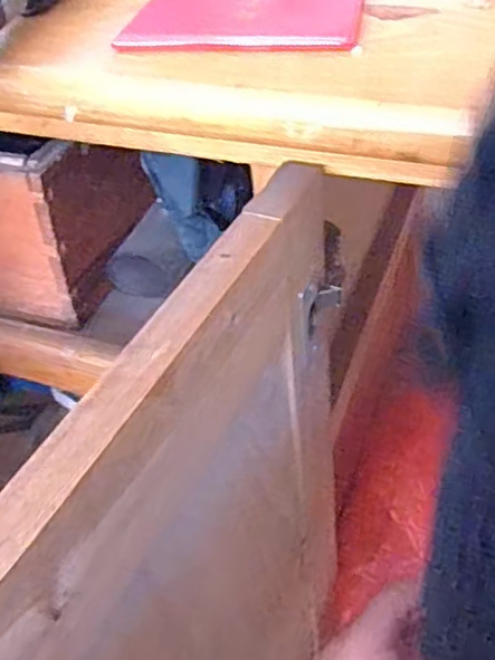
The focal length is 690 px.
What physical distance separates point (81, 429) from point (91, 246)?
14.12 inches

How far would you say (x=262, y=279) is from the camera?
1.058 feet

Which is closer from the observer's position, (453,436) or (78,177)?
(453,436)

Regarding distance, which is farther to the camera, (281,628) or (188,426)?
(281,628)

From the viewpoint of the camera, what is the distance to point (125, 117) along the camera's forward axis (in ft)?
1.14

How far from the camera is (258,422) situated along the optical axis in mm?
386

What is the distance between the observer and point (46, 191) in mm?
494

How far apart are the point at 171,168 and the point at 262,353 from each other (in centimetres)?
22.8

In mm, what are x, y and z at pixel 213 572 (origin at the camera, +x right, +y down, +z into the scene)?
(-17, 128, 385)

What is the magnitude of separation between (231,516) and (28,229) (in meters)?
0.28

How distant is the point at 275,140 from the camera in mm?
317

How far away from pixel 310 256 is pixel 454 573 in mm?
183

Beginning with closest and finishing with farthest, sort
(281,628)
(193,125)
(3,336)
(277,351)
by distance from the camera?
(193,125), (277,351), (281,628), (3,336)

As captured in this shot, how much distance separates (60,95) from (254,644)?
36.0cm

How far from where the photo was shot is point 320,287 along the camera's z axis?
0.40 metres

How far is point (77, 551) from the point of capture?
242 mm

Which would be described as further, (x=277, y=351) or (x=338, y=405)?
(x=338, y=405)

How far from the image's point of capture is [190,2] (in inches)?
15.26

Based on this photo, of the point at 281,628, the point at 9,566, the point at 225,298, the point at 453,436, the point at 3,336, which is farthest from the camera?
the point at 3,336

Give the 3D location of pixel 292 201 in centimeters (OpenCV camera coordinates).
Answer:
(2.2, -6.4, 33.5)

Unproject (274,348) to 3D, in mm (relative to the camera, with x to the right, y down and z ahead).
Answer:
(15, 10, 372)

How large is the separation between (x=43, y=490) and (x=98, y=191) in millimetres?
376

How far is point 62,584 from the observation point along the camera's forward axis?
0.24 meters
